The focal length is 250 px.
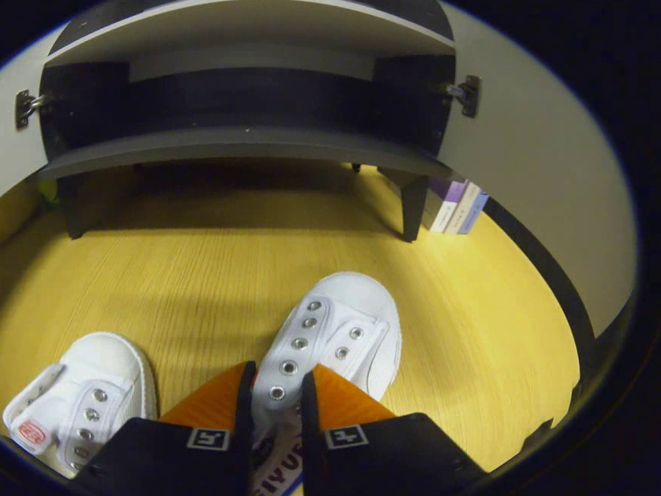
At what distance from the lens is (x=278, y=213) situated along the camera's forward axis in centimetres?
30.4

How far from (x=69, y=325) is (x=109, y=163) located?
0.18 meters

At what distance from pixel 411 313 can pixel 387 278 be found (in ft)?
0.17

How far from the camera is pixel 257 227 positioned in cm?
27.2

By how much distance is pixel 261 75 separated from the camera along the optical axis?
1.103 feet

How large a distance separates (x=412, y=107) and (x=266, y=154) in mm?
227

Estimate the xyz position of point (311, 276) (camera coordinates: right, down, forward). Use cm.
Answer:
(-1.8, 3.1, 23.3)

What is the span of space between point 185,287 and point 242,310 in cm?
6.0

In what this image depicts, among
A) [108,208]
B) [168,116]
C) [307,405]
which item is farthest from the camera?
[168,116]

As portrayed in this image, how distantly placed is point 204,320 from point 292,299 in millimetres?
79

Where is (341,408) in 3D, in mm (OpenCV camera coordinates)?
(10, 77, 84)

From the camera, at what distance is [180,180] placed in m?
0.33

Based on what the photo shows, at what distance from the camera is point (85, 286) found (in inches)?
5.76

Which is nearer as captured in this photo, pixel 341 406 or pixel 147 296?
pixel 341 406

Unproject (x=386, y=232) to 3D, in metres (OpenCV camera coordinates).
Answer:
(0.077, -0.024, 0.325)

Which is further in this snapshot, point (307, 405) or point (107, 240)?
point (107, 240)

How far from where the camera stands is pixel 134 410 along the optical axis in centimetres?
7.5

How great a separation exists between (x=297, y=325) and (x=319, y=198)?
259 millimetres

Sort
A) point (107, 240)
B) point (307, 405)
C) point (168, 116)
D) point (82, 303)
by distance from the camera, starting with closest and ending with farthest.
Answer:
point (307, 405)
point (82, 303)
point (107, 240)
point (168, 116)

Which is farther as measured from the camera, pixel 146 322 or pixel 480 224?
pixel 480 224

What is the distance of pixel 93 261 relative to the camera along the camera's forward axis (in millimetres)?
171

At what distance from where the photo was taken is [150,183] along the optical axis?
0.31 m

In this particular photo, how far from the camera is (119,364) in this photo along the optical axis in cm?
8.7
